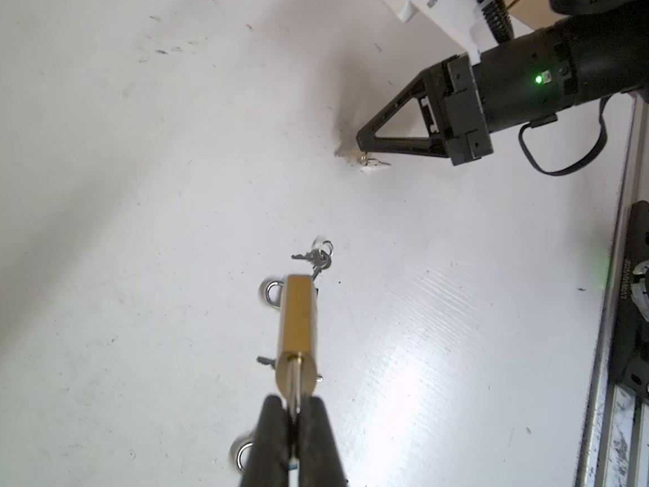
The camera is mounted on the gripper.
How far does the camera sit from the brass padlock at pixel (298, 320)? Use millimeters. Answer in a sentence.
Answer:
From where the picture was taken, the brass padlock at pixel (298, 320) is about 103 millimetres away.
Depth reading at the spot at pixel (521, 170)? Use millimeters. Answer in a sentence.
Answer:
The camera sees the spot at pixel (521, 170) at a depth of 414 millimetres.
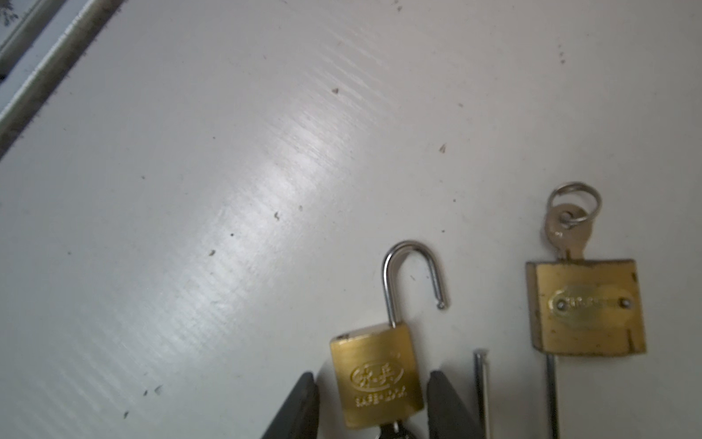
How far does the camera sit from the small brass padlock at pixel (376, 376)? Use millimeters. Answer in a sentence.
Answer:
From where the picture was taken, the small brass padlock at pixel (376, 376) is about 90 millimetres away.
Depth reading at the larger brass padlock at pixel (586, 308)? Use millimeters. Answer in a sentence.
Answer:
The camera sees the larger brass padlock at pixel (586, 308) at a depth of 84 millimetres.
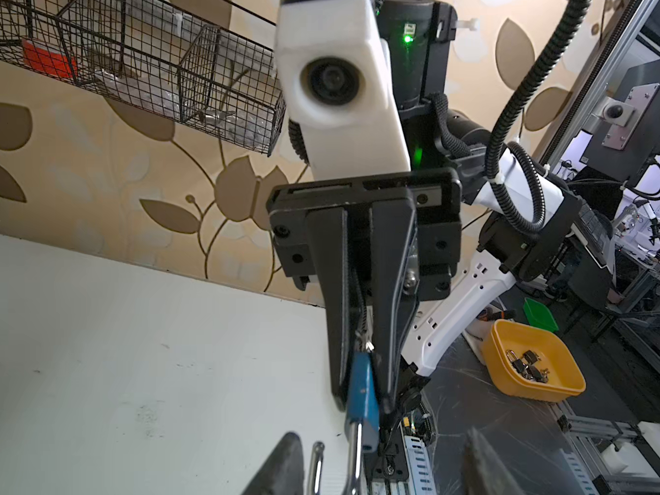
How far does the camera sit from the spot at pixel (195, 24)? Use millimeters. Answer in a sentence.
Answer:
From where the picture was taken, the spot at pixel (195, 24) is about 553 millimetres away.
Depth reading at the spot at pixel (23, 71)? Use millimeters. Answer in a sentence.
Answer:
The camera sees the spot at pixel (23, 71) at a depth of 629 millimetres.
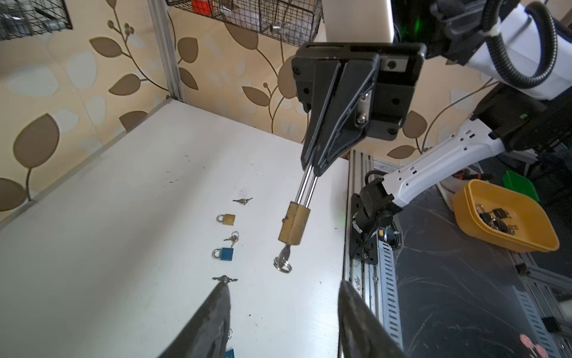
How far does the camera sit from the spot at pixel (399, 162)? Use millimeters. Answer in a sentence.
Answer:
From where the picture was taken, the spot at pixel (399, 162) is about 766 millimetres away.
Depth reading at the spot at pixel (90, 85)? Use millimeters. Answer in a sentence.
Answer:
The camera sees the spot at pixel (90, 85) at a depth of 511 millimetres.
